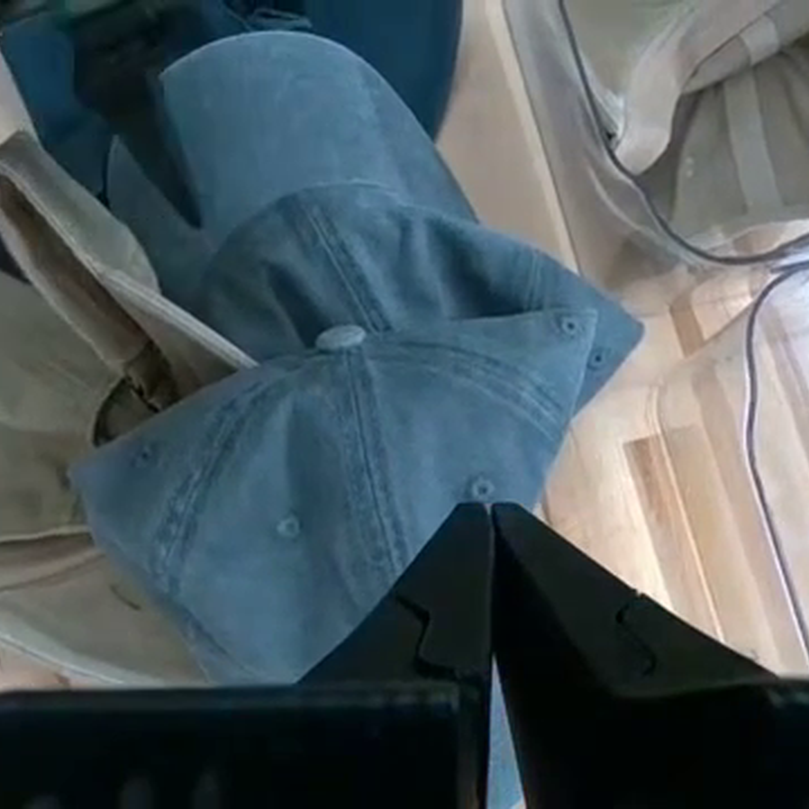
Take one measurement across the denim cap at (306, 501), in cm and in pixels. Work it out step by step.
Real span ≈ 17.4 cm
Opposite edges: (149, 591), (590, 339)
Apparent span = √((590 − 149)² + (591 − 339)²) = 508 px
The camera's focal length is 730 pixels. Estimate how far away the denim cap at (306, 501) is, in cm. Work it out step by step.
Depth = focal length × real span ÷ apparent span = 730 × 17.4 ÷ 508 = 25.0 cm
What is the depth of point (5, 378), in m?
0.299
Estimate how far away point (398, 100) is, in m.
0.349
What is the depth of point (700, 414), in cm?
35.6
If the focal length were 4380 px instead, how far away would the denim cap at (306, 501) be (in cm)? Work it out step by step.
Depth = focal length × real span ÷ apparent span = 4380 × 17.4 ÷ 508 = 150.0 cm
